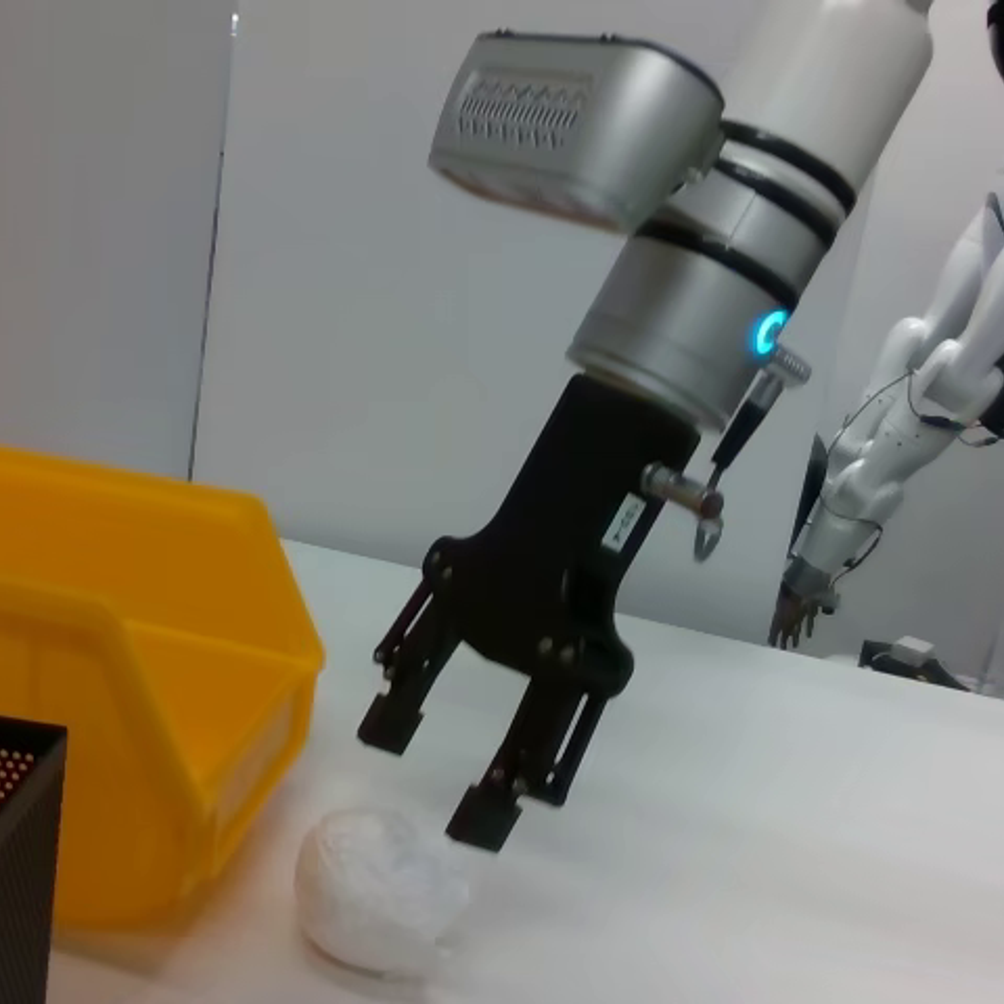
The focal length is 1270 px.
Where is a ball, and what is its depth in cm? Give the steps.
Pixel: (381, 896)
Edge pixels: (301, 853), (453, 923)
Span in pixels = √((453 - 301)² + (923 - 853)²) = 167 px
Real span ≈ 5.5 cm
Distance from the camera = focal length × real span / span in pixels = 1270 × 5.5 / 167 = 41.8 cm
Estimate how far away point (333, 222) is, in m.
0.830
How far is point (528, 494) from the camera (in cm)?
42.1
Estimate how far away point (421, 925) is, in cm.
42.0
